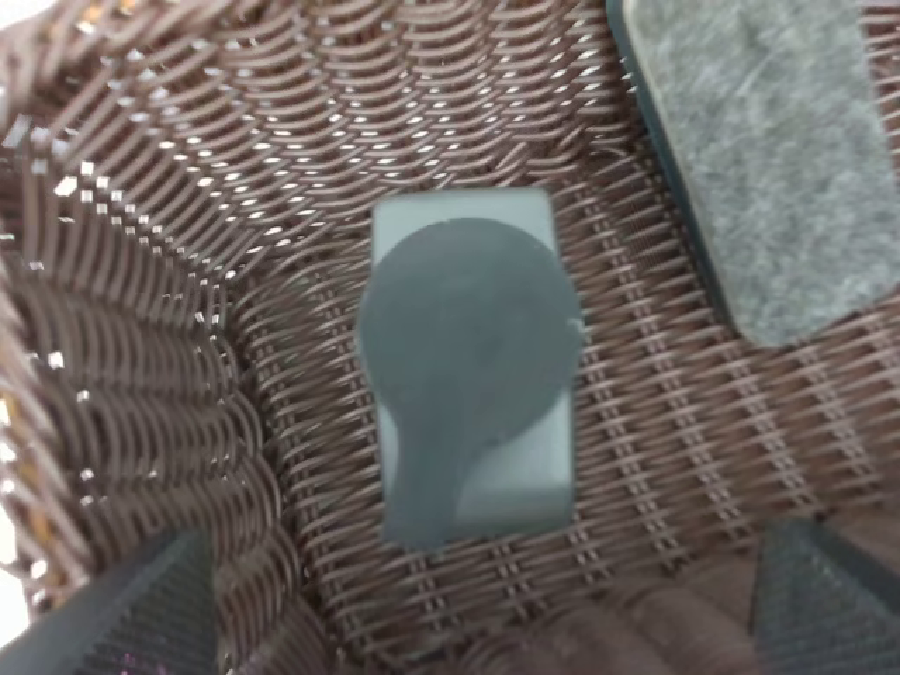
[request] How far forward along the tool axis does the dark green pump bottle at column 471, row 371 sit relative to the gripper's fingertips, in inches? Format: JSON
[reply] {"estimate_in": 0.4}
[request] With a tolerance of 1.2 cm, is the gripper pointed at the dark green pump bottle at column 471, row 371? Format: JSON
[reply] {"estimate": false}
